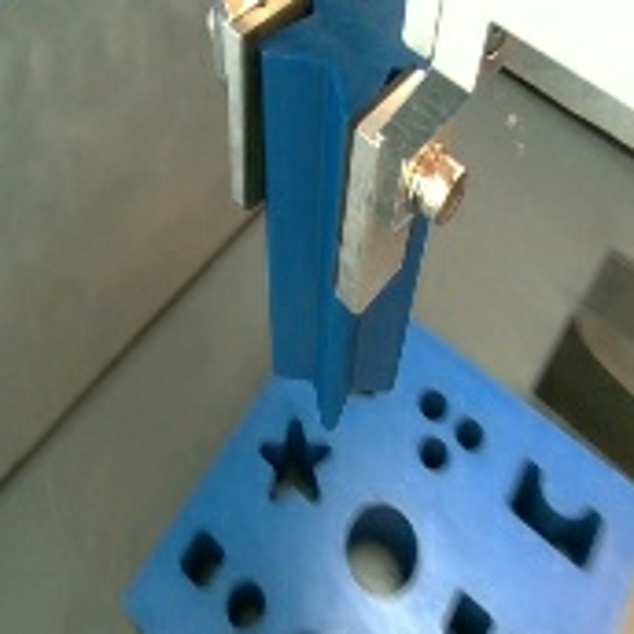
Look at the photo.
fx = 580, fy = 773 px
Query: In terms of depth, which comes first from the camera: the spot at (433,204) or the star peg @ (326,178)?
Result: The spot at (433,204).
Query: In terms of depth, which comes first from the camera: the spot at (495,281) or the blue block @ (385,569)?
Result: The blue block @ (385,569).
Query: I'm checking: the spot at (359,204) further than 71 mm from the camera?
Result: Yes.
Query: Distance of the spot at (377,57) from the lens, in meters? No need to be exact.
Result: Roughly 0.13 m.
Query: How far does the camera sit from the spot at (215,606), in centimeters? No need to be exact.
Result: Roughly 32 cm.
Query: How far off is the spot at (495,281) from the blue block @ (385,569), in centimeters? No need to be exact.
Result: Roughly 21 cm.
